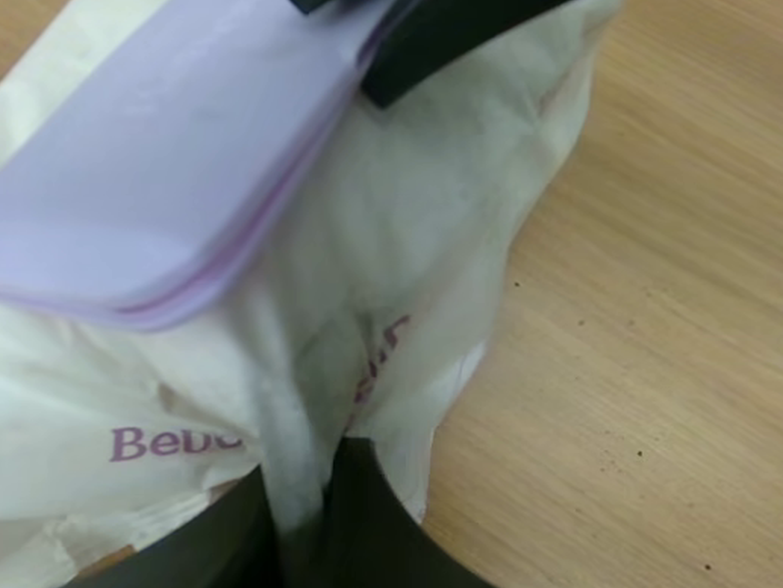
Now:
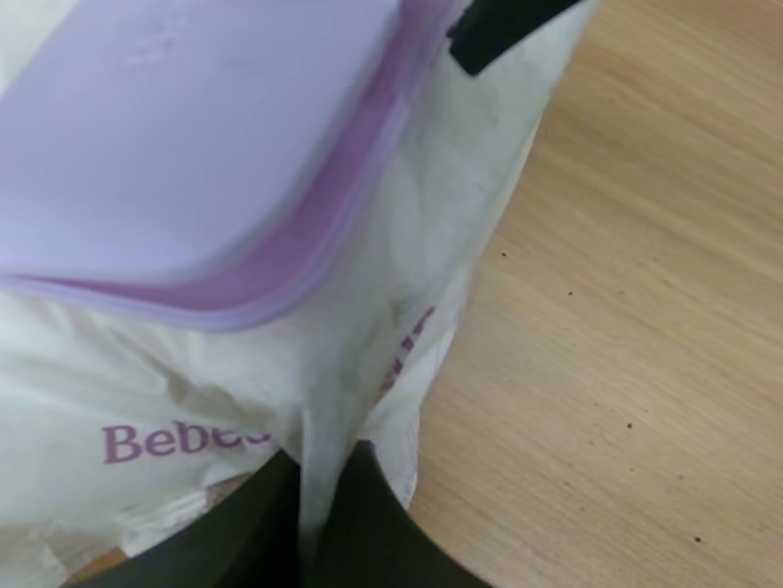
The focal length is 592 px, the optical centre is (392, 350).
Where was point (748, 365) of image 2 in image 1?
[756, 395]
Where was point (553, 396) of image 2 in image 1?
[565, 423]
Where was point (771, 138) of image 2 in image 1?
[777, 171]
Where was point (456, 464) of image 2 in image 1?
[470, 490]
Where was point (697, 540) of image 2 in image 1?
[707, 567]
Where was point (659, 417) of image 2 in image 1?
[669, 445]
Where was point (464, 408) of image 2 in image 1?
[478, 435]
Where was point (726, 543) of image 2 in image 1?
[735, 571]
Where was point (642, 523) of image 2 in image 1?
[653, 550]
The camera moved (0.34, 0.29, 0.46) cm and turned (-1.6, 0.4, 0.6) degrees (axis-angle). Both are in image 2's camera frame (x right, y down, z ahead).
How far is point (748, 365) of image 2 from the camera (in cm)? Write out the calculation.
Same point in image 1: (756, 395)
Lens distortion: small
Without the rotation = (756, 395) rotated by (1.6, -0.4, -0.6) degrees = (750, 374)
Disparity in y = 374 - 365 = 9 px, too small to triangulate
Depth by eye ≈ 17.7 cm
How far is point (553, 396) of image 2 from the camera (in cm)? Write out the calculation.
Same point in image 1: (565, 423)
Lens distortion: small
Without the rotation = (565, 423) rotated by (1.6, -0.4, -0.6) degrees = (561, 404)
Disparity in x = 561 - 553 = 8 px, too small to triangulate
Depth by eye ≈ 16.3 cm
